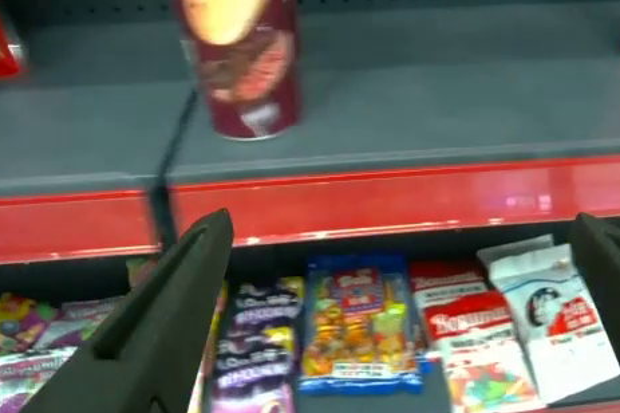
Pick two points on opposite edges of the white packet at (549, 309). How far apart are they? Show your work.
Real size ≈ 21.2 cm
Edges: (526, 253), (583, 389)
Apparent size = √((583 − 526)² + (389 − 253)²) = 147 px
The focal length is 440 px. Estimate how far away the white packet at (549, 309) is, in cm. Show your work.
Depth = focal length × real size / apparent size = 440 × 21.2 / 147 = 63.5 cm
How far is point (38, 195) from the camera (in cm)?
26.0
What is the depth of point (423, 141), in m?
0.288
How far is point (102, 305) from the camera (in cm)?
70.5
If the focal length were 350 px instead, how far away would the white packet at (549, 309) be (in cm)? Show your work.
Depth = focal length × real size / apparent size = 350 × 21.2 / 147 = 50.5 cm
